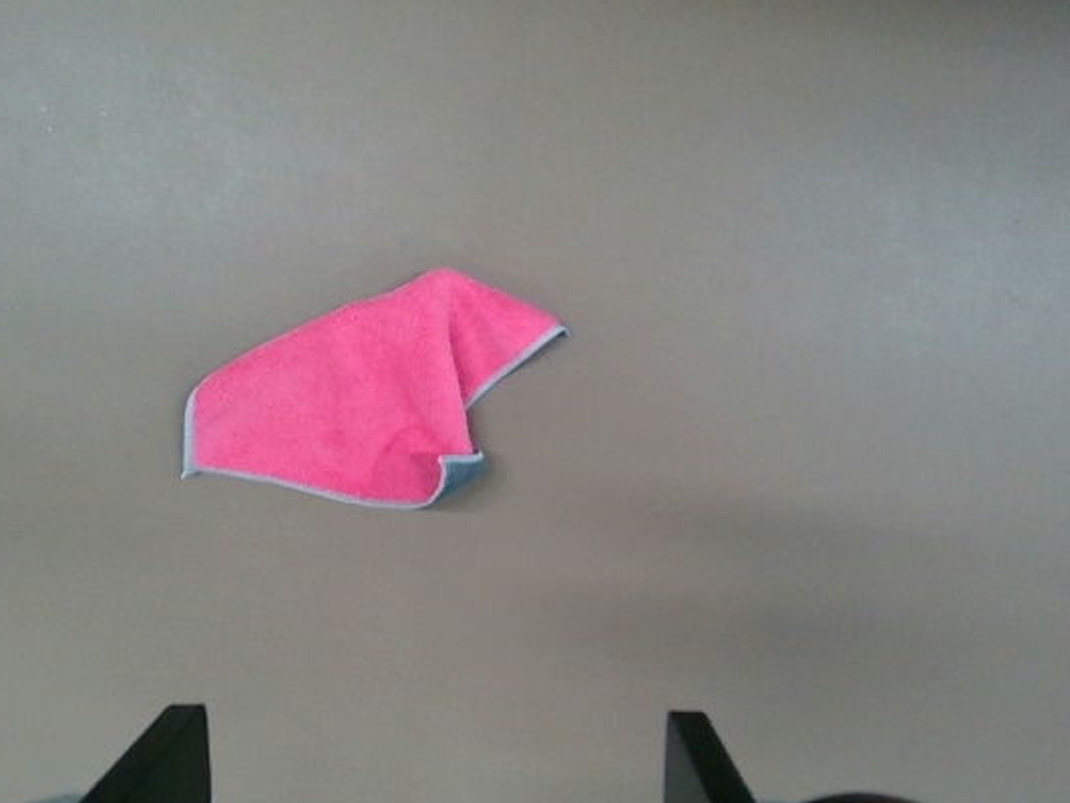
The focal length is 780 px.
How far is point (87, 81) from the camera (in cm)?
53.0
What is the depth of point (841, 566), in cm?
59.5
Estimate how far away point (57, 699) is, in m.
0.61
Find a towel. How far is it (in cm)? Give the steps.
Location: (361, 401)
Edge pixels: (228, 475), (563, 327)
Apparent size = √((563 - 228)² + (475 - 327)²) = 366 px
Real size ≈ 26.8 cm
Depth = focal length · real size / apparent size = 780 · 26.8 / 366 = 57.1 cm
